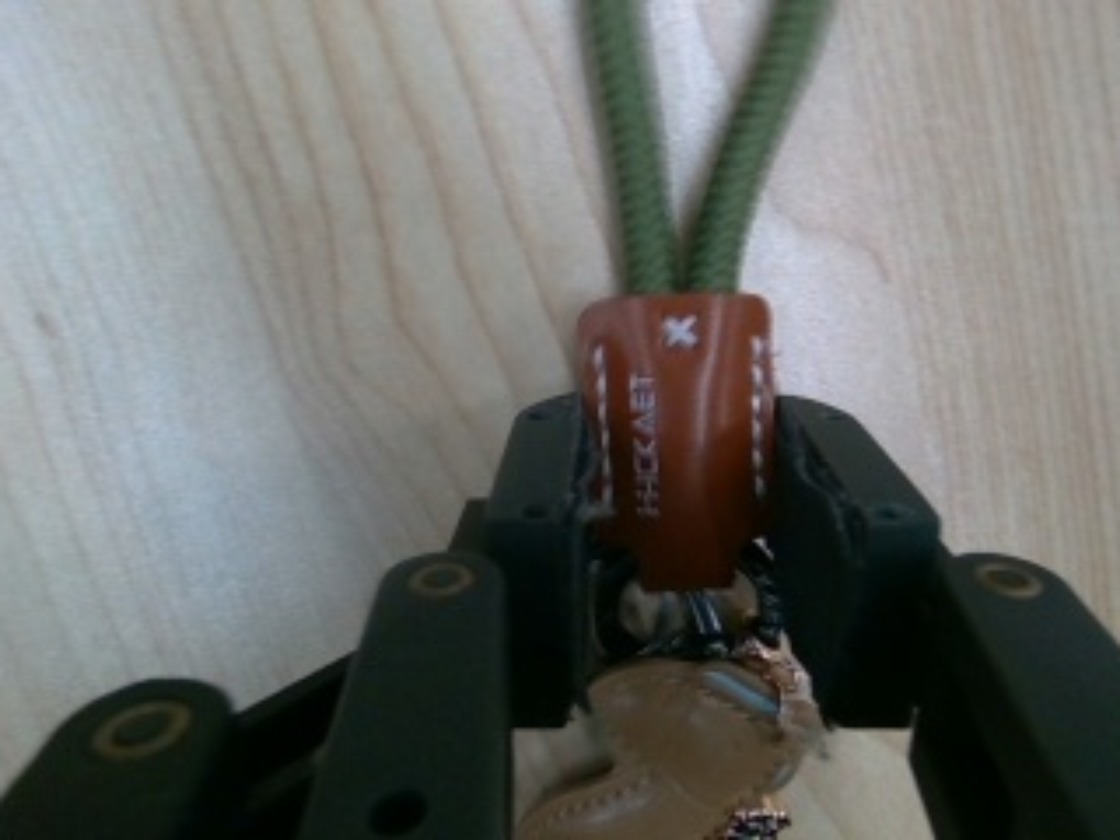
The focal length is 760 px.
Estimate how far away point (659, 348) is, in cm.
8.3
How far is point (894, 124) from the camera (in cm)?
10.4
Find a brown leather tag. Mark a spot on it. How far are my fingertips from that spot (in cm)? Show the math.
Where the fingertips would meet: at (678, 463), depth ≈ 11.2 cm
Brown leather tag: at (677, 365), depth ≈ 8.3 cm
Forward = object depth - fingertip depth = 8.3 - 11.2 = -2.9 cm
Right of the fingertips ≈ -0.2 cm
Down from the fingertips ≈ -1.2 cm
Straight-line distance = √(forward² + right² + down²) = √((-2.9)² + (-0.2)² + (-1.2)²) = 3.1 cm
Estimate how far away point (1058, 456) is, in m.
0.116
